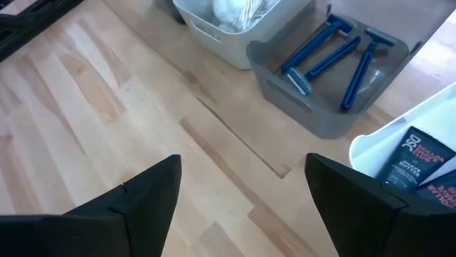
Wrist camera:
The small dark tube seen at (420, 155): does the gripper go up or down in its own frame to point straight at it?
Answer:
Down
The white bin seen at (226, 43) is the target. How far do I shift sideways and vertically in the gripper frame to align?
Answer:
Left 0.011 m and up 0.051 m
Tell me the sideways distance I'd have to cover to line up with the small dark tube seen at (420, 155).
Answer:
Right 0.186 m
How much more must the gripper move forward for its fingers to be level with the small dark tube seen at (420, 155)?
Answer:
About 0.113 m
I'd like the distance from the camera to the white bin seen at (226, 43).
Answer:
About 0.291 m
